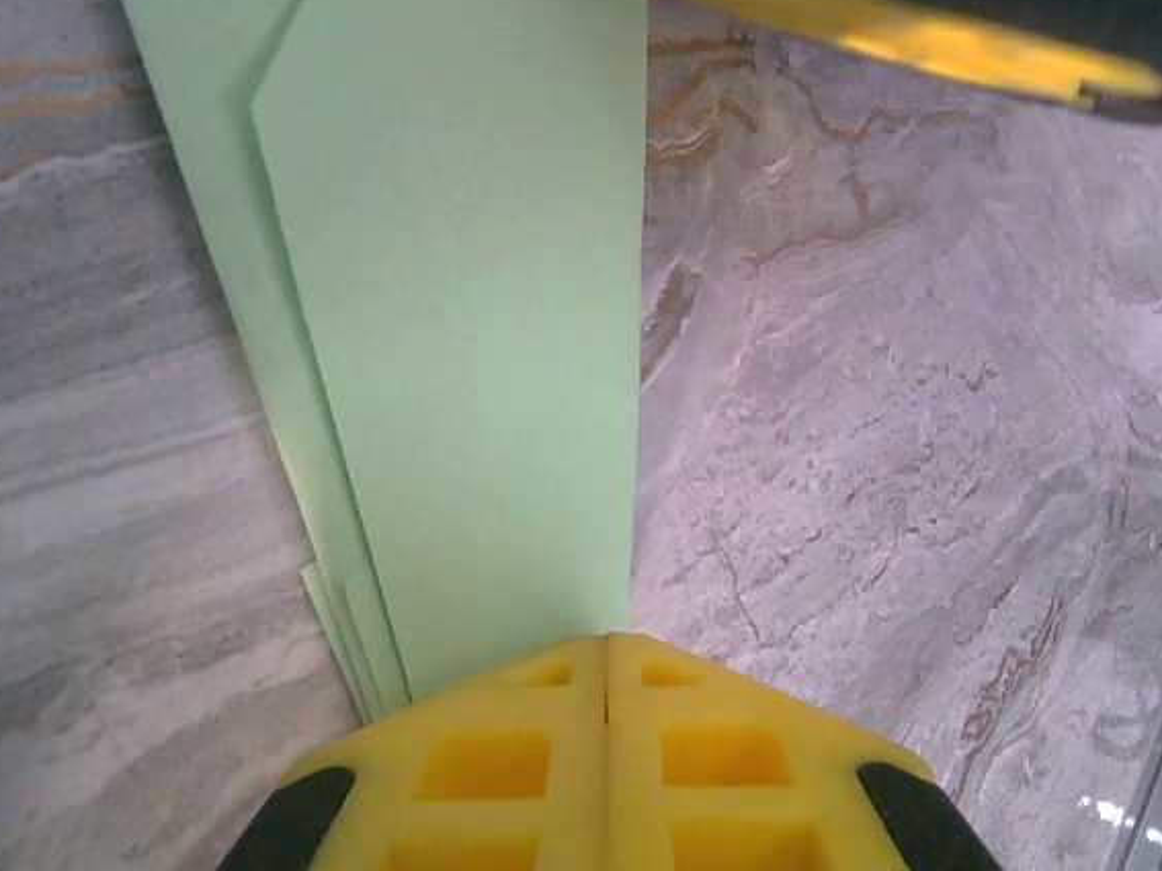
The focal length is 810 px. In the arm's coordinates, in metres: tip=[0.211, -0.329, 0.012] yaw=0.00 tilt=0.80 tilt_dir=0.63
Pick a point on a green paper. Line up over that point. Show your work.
Green paper: at (449, 103)
Where the gripper would land: (578, 674)
Offset right in the image ~ -0.023 m
Offset up in the image ~ 0.060 m
Image right, in the arm's axes = (cos(yaw), sin(yaw)) = (cos(0.00), sin(0.00)) = (1.000, 0.000)
Image up, in the arm's axes = (-sin(yaw), cos(yaw)) = (0.000, 1.000)
Move = offset right * image right + offset up * image up = -0.023 * (1.000, 0.000) + 0.060 * (0.000, 1.000) = (-0.023, 0.060) m
Target = tip + move = (0.211, -0.329) + (-0.023, 0.060) = (0.188, -0.269) m
Distance to move = sqrt((-0.023)**2 + 0.060**2) = 0.064 m
Lined up before the move (within 0.02 m)? 0.064 >= 0.02, so no
